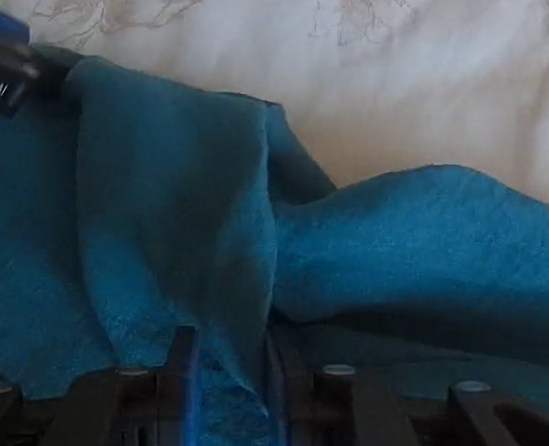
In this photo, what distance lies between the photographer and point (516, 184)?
8.98 inches

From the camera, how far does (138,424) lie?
96 millimetres

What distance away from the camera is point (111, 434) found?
7.8 cm

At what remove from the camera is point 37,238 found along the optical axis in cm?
22.1

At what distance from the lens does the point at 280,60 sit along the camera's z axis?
0.849ft

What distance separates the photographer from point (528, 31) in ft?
0.824

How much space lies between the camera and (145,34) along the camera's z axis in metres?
0.272

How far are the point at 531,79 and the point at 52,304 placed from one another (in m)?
0.208

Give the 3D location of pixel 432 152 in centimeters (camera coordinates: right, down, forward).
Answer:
(6.2, -2.7, 23.7)

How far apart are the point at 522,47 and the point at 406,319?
0.458 ft

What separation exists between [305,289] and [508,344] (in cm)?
6.9

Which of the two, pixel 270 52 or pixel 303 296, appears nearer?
pixel 303 296

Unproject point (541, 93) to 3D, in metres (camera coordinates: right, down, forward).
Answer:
(0.112, -0.053, 0.240)

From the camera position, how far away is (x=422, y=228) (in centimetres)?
17.7

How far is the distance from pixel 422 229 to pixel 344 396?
0.090m

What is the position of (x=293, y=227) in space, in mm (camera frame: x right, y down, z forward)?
(5, 1, 178)

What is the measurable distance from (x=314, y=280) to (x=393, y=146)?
0.082m

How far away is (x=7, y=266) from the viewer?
216mm

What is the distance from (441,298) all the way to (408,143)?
7.8 centimetres
